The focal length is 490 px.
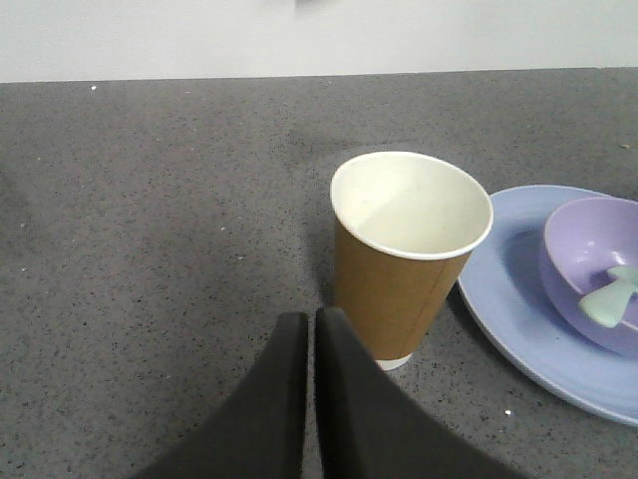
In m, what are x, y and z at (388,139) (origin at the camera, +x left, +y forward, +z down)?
(-0.086, 0.544, -0.088)

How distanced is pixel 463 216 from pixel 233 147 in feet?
0.95

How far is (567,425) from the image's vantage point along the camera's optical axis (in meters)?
0.32

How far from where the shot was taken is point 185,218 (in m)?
0.43

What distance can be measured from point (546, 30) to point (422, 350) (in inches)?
20.12

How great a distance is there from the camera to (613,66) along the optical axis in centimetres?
71.4

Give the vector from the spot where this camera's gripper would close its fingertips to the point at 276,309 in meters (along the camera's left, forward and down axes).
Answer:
(0.025, 0.246, 0.037)

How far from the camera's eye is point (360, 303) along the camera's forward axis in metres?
0.29

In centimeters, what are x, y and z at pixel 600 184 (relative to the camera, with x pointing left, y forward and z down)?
(-29.4, 50.7, -3.6)

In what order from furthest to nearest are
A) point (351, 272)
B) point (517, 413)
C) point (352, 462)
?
point (517, 413), point (351, 272), point (352, 462)

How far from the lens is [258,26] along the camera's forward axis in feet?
1.92

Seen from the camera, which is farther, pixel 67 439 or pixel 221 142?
pixel 221 142

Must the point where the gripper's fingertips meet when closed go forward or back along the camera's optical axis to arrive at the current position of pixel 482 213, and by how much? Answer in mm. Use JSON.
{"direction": "forward", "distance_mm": 157}

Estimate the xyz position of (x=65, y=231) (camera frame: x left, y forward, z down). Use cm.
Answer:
(20.3, 41.4, 1.0)

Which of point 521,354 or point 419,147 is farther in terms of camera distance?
point 419,147

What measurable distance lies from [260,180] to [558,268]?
10.52 inches

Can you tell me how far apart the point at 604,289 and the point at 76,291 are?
36.4cm

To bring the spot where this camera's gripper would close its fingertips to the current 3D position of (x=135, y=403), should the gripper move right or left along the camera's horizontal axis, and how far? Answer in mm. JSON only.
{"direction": "left", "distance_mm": 108}

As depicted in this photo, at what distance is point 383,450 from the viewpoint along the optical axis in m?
0.07

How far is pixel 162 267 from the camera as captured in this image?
38.9cm

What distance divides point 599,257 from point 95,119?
50.2 cm

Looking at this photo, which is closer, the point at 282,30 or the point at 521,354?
the point at 521,354

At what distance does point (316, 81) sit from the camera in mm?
631

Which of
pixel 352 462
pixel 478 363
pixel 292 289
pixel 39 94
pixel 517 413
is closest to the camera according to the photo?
pixel 352 462

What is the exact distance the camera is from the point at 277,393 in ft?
0.27

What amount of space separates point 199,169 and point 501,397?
1.071ft

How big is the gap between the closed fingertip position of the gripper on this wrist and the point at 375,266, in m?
0.14
